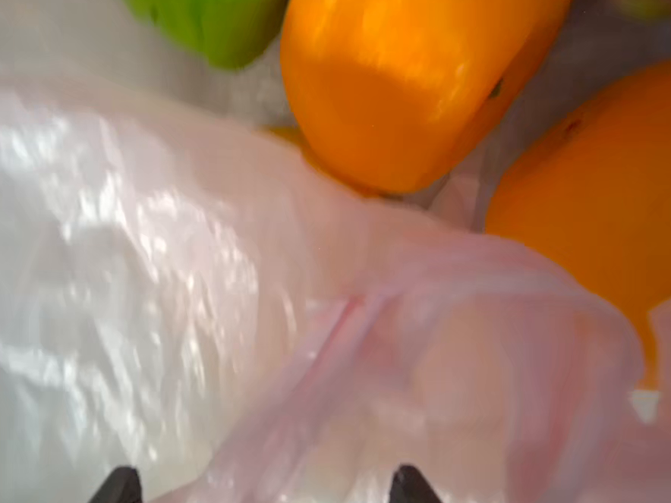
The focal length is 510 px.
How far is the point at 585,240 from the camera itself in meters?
0.114

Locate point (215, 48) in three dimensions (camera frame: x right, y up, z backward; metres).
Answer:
(-0.037, 0.058, -0.146)

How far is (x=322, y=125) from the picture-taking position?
0.127 m

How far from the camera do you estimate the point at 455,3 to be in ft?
0.343

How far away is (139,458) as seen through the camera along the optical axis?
174 mm

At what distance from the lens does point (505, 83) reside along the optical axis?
0.122 metres

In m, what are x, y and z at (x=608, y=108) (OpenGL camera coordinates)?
(0.062, 0.032, -0.127)

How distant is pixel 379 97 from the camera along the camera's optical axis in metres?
0.116

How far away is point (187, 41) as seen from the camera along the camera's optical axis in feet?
0.481

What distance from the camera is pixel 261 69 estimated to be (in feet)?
0.558

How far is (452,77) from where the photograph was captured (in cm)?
11.0

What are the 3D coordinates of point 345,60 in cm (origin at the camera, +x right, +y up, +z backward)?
(0.2, 4.1, -11.5)
